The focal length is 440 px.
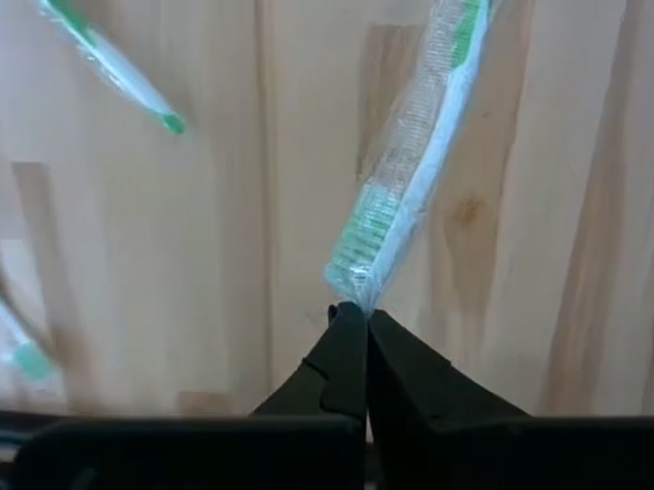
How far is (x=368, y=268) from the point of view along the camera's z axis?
0.105 meters

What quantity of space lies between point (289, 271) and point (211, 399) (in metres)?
0.122

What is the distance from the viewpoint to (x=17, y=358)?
1.054 feet

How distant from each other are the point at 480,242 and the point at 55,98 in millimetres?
268

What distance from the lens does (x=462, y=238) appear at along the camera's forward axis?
267mm

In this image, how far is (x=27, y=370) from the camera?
0.324 m

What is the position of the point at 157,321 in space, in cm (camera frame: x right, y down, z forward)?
(-11.8, 5.4, 30.6)

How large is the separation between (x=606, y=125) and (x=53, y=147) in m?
0.322

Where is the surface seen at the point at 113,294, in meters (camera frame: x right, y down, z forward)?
(-0.147, 0.034, 0.301)

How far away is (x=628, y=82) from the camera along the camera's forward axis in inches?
9.07

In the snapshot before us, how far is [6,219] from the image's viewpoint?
0.948 feet

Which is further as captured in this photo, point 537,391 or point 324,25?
point 537,391

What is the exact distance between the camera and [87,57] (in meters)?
0.247

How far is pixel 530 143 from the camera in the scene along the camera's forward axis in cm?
24.5

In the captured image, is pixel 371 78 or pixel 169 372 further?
pixel 169 372

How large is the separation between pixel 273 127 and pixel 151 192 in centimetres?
8.8

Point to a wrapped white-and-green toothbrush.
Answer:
[408,162]

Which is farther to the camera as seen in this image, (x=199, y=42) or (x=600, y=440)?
(x=199, y=42)
